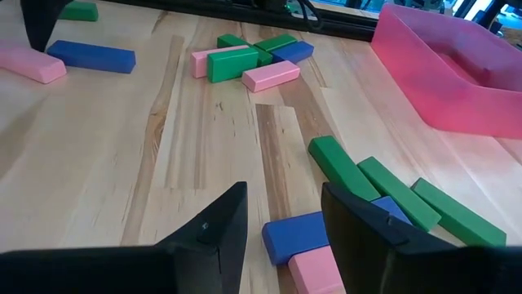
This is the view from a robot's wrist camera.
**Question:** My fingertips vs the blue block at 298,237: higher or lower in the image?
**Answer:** higher

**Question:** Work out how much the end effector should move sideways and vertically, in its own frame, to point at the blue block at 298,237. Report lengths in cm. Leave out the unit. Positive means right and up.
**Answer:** 1.0, -6.0

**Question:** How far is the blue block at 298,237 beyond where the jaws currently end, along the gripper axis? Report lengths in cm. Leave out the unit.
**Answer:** 4.6

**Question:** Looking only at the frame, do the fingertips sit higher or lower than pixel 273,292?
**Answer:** higher

